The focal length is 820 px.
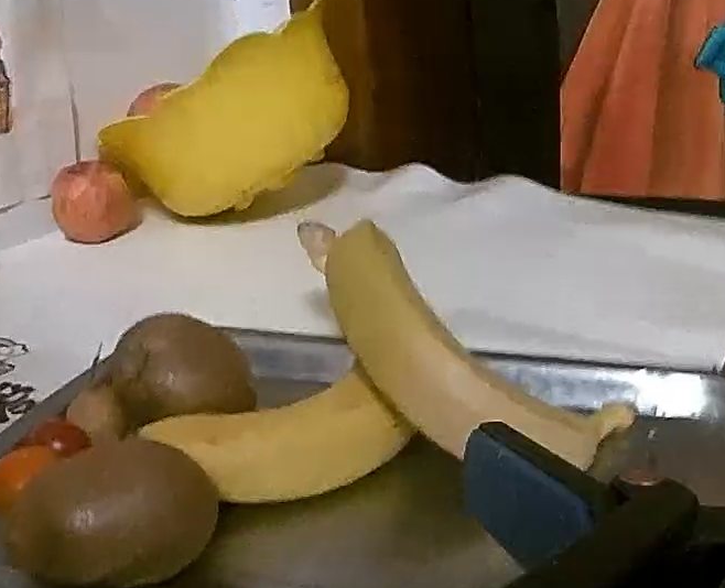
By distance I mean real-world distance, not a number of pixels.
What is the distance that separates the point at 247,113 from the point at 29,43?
0.189m

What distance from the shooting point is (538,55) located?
2.899ft

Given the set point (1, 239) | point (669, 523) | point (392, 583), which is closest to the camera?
point (669, 523)

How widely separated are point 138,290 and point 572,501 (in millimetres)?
437

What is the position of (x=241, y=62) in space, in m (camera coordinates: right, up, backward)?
(-0.078, 0.154, -0.529)

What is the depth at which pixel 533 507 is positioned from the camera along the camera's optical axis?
11.1 centimetres

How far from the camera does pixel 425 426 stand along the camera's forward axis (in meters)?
0.289

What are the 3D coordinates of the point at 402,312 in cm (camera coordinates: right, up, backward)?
(1.5, -0.7, -30.2)

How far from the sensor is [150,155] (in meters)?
0.565

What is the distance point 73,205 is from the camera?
56.7 cm

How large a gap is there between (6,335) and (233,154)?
20.6cm

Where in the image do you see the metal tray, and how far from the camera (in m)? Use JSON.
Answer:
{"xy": [674, 410], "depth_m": 0.330}

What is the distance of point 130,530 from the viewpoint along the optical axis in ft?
0.747

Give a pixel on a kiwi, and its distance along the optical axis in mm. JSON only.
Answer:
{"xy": [118, 525], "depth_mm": 227}

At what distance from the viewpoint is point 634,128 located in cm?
88.6

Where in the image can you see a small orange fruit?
(19, 476)

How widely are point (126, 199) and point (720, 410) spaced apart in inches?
17.17

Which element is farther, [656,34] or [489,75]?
[489,75]

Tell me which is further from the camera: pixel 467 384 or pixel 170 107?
pixel 170 107

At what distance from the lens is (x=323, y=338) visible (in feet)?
1.292
